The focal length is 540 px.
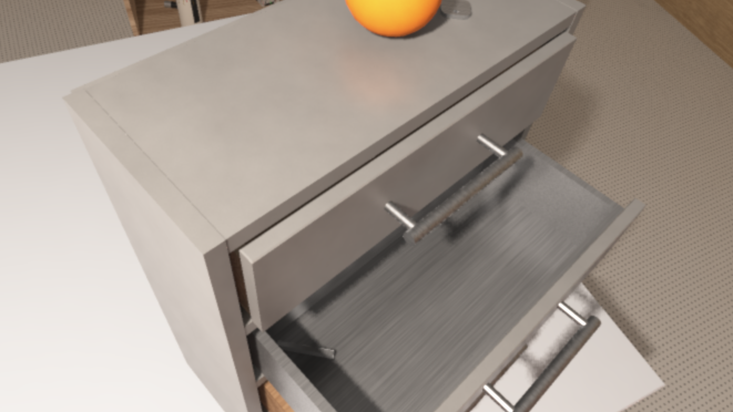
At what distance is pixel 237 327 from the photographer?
1.173 feet

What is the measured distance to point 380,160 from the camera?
0.347 meters

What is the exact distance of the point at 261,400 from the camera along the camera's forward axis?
541mm

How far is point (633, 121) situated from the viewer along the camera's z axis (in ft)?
7.435

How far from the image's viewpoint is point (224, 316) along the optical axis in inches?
13.13

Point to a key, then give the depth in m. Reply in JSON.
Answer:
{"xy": [455, 7], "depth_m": 0.430}

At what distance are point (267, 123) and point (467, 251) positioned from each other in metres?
0.287

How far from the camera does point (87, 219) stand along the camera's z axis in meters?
0.805

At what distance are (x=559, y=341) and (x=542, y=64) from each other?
1.507ft

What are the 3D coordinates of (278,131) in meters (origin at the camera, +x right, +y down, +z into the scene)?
(-0.055, -0.047, 0.333)

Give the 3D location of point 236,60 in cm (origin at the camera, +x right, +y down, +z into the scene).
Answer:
(-9.1, -10.2, 37.1)

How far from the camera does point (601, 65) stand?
2.486 m

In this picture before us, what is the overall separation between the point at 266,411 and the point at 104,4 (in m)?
2.475

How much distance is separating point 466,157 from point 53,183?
70.3 cm

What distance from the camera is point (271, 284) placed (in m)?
0.326
